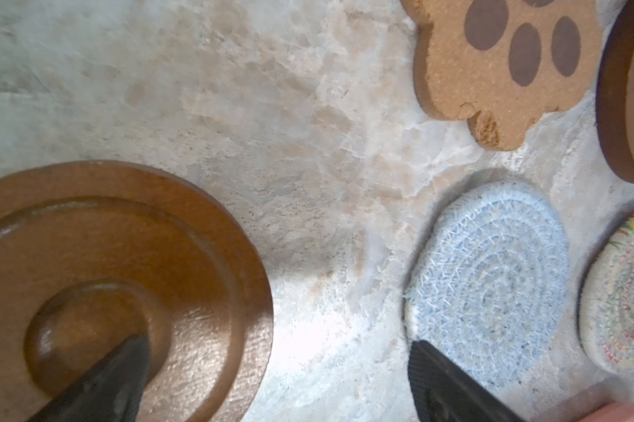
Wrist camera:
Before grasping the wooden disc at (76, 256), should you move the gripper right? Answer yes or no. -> No
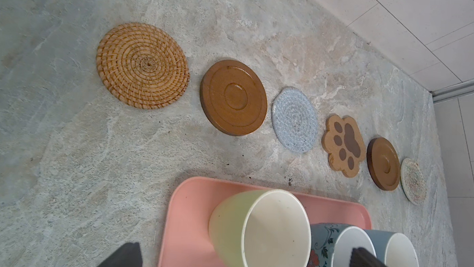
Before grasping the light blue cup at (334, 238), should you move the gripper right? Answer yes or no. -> Yes
